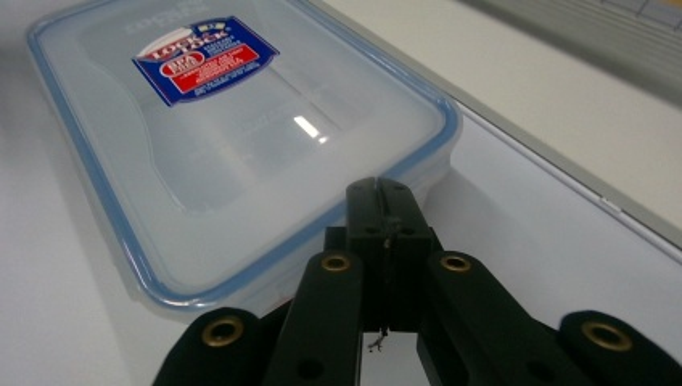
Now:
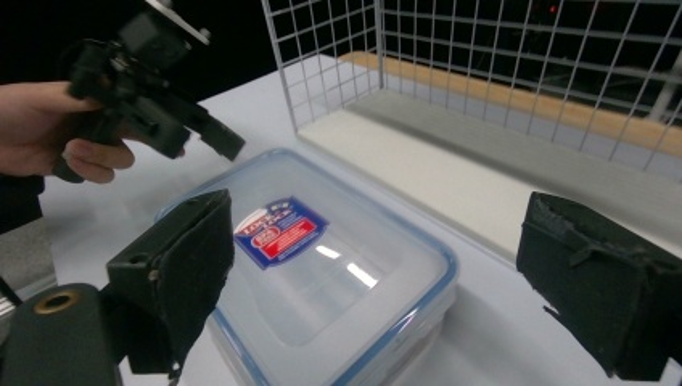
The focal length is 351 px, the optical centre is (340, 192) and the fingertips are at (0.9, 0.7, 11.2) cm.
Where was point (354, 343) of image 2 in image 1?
[286, 215]
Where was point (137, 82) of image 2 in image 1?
out of view
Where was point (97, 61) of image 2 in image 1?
out of view
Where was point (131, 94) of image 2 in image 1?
out of view
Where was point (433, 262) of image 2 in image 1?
[422, 116]
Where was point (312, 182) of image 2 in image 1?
[265, 2]
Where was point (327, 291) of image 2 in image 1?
[257, 142]
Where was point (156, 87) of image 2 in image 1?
out of view
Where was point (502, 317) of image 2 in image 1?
[498, 208]
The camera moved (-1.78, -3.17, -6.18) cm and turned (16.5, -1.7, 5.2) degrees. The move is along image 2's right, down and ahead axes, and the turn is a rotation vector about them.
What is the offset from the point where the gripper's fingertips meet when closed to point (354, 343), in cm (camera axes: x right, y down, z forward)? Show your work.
In image 1: (286, 215)
Lens distortion: small
With the camera's turn undone = (286, 215) rotated by (-16.5, 1.7, -5.2) degrees = (301, 326)
Disparity in x = 301 - 354 = -53 px
Pixels from centre = 301 - 340 = -39 px
Depth = (focal length * move right - pixels from centre * move ahead) / disparity = (351 * (-1.78) - (-39) * (-6.18)) / (-53) = (-624.78 - 241.02) / (-53) = -865.8 / (-53) = 16.3 cm
Right of the camera = (x - centre x) * depth / focal length = (354 - 340) * 16.3 / 351 = 0.7 cm
Down from the camera = (y - centre y) * depth / focal length = (343 - 192) * 16.3 / 351 = 7.0 cm
Offset = (right, down, depth) - fingertips = (0.7, 7.0, 16.3) - (0.9, 0.7, 11.2) = (-0.2, 6.3, 5.1) cm
Between the fingers? no
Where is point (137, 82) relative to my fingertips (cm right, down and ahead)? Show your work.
In image 1: out of view, so can't triangulate
Estimated depth ~ 27.4 cm
Right of the camera ~ -16.0 cm
Down from the camera ~ -8.7 cm
Offset = (right, down, depth) - fingertips = (-16.0, -8.7, 27.4) - (0.9, 0.7, 11.2) = (-16.9, -9.4, 16.2) cm
Between the fingers? no
